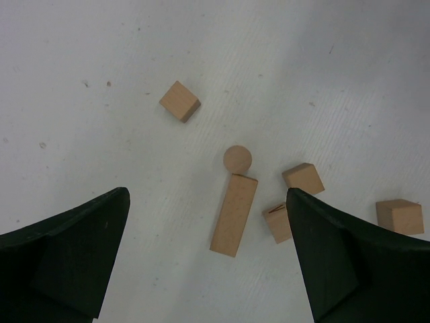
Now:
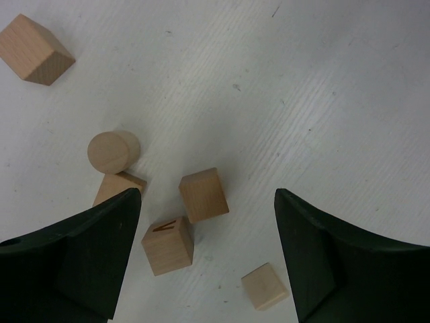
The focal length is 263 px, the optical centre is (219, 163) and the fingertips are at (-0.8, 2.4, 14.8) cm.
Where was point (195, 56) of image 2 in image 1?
[279, 88]
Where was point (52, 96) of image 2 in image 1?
[187, 129]
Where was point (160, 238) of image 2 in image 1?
[277, 216]
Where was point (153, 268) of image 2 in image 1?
[275, 238]
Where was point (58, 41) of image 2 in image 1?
[192, 93]
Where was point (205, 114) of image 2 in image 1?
[292, 126]
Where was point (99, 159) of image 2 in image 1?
[231, 164]
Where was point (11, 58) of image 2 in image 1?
[172, 107]
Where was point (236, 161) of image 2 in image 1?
[319, 155]
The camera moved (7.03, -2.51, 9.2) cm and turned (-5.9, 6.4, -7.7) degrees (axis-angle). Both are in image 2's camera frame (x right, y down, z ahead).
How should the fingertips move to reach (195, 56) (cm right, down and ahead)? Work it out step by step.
In image 1: (279, 88)
Lens distortion: small
Corrected for the turn = (279, 88) rotated by (5.9, -6.4, 7.7) degrees = (262, 67)
Shift in x = 262 − 195 = 67 px
Pixels from centre = 262 − 219 = 43 px
Depth = (focal length × move right − pixels from centre × move ahead) / shift = (263 × 7.03 − 43 × 9.2) / 67 = (1848.89 − 395.6) / 67 = 1453.29 / 67 = 21.7 cm
Right of the camera = (x − centre x) × depth / focal length = (195 − 219) × 21.7 / 263 = -2.0 cm
Down from the camera = (y − centre y) × depth / focal length = (56 − 163) × 21.7 / 263 = -8.8 cm
From the fingertips = (right, down, depth) − fingertips = (-2.0, -8.8, 21.7) − (-0.8, 2.4, 14.8) = (-1.2, -11.2, 6.9) cm
If I closed now, would that point be between the fingertips? no
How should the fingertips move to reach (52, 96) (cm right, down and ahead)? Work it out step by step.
In image 1: (187, 129)
Lens distortion: small
Corrected for the turn = (187, 129) rotated by (5.9, -6.4, 7.7) degrees = (163, 94)
Shift in x = 163 − 52 = 111 px
Pixels from centre = 163 − 219 = -56 px
Depth = (focal length × move right − pixels from centre × move ahead) / shift = (263 × 7.03 − (-56) × 9.2) / 111 = (1848.89 − (-515.2)) / 111 = 2364.09 / 111 = 21.3 cm
Right of the camera ≈ -13.7 cm
Down from the camera ≈ -5.5 cm
From the fingertips = (right, down, depth) − fingertips = (-13.7, -5.5, 21.3) − (-0.8, 2.4, 14.8) = (-12.9, -7.9, 6.5) cm
If I closed now, would that point be between the fingertips? no
